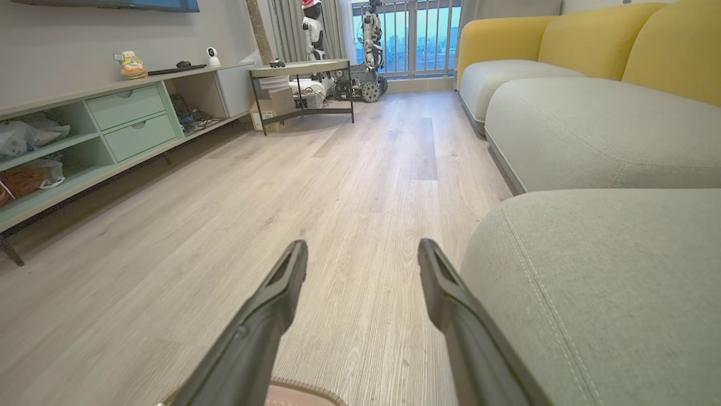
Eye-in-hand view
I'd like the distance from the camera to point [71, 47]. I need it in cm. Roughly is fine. It's roughly 141 centimeters from the lens.
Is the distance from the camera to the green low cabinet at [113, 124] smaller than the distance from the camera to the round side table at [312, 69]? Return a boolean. true
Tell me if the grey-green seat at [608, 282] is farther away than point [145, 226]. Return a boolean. false
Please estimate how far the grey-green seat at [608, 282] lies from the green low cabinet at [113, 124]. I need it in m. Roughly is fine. 1.80 meters
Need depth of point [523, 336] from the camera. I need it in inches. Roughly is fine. 11 inches or so.
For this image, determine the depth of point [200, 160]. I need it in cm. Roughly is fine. Estimated at 188 centimeters.
